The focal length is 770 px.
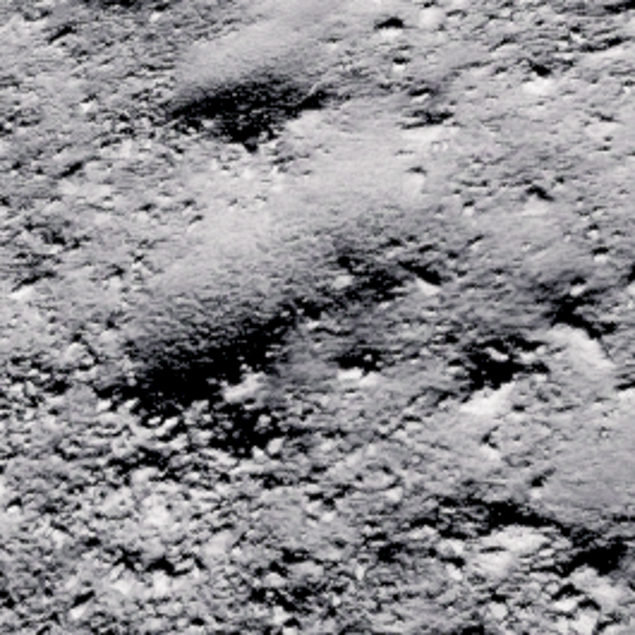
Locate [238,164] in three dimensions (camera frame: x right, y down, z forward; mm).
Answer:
(-259, -527, 2683)

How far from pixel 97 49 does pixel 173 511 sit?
2.24 meters

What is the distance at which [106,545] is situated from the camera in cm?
212

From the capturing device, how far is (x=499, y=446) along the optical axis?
1750 mm

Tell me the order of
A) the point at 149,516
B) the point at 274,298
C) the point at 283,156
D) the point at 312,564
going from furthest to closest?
the point at 283,156
the point at 274,298
the point at 149,516
the point at 312,564

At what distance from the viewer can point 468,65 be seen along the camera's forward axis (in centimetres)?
245

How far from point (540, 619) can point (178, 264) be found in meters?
1.58

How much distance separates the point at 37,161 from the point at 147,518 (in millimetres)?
1720

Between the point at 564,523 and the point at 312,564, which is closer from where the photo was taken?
the point at 564,523

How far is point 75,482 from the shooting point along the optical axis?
228 centimetres

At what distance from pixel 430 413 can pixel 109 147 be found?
5.95ft

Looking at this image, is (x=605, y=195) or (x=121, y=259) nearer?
(x=605, y=195)

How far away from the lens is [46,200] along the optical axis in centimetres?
304

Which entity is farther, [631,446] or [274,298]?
[274,298]

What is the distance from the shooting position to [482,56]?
2.45m

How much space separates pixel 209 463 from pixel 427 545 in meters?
0.68

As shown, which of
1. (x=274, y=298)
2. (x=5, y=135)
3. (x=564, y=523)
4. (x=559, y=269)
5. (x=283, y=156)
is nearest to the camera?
(x=564, y=523)

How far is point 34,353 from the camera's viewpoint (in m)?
2.63

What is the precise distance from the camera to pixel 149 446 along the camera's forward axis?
2.23m

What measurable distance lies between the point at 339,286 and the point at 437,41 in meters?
0.97

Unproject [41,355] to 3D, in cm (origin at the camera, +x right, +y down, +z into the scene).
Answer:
(-88, 13, 261)

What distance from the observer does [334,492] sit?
189 cm

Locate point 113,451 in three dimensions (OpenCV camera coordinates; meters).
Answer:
(-0.57, 0.39, 2.28)
